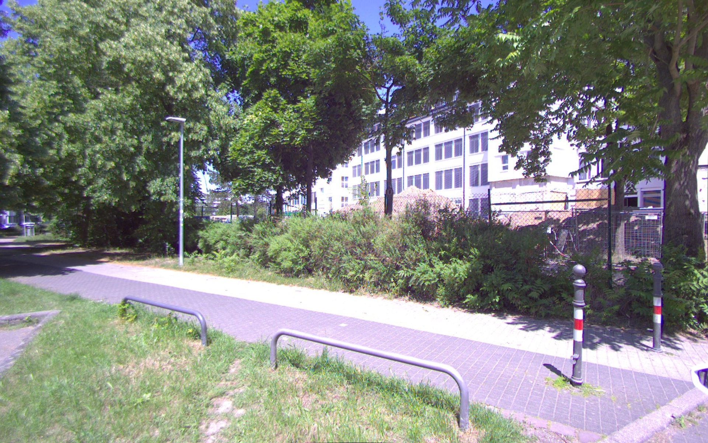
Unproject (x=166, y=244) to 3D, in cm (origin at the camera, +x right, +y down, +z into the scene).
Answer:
(-801, 83, 1532)

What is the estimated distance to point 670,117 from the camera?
5868 mm

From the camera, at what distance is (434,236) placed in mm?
7694

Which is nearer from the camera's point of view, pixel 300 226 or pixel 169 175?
pixel 300 226

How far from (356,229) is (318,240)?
0.94 meters

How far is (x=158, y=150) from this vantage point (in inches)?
548

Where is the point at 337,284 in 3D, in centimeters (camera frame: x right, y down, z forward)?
(-43, 128, 811)

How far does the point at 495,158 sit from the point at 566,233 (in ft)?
90.3

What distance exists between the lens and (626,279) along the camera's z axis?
566 centimetres

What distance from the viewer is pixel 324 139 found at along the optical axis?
11.1 m

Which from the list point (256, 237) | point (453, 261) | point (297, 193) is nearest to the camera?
point (453, 261)

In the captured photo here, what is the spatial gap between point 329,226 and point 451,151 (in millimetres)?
45578

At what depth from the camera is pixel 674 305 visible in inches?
196

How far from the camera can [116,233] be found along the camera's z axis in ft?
67.9

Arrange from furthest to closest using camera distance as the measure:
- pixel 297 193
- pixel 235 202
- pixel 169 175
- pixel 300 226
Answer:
pixel 235 202 → pixel 297 193 → pixel 169 175 → pixel 300 226

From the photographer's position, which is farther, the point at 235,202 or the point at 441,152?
the point at 235,202

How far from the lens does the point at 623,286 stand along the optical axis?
5.79 m

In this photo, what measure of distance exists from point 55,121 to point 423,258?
1311 centimetres

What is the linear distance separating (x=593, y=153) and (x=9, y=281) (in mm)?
11756

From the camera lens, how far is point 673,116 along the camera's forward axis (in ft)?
19.4

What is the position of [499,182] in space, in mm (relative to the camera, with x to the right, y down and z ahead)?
(15934, -4433, 40395)

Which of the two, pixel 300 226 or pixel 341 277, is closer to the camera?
pixel 341 277

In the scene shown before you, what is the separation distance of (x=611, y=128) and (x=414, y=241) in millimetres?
3686
